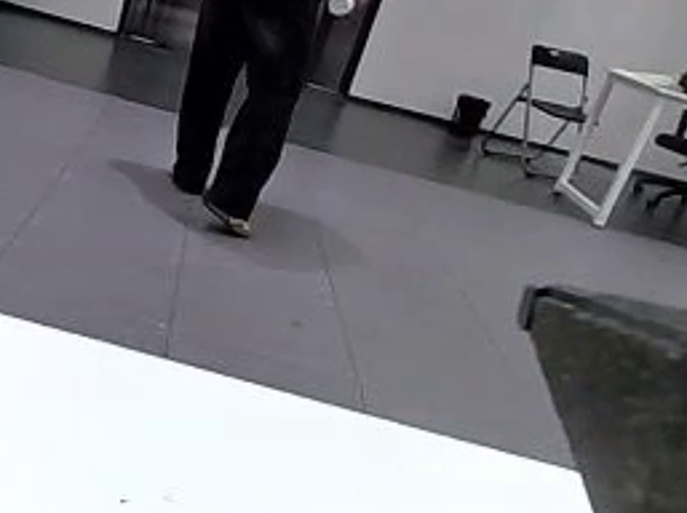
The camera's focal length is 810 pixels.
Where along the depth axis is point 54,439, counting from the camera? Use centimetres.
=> 33.5
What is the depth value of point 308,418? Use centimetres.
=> 43.3
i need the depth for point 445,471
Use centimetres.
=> 43.5
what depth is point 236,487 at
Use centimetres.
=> 35.7
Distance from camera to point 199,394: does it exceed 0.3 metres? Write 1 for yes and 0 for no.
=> 1
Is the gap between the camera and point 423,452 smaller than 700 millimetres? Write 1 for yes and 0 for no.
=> 1
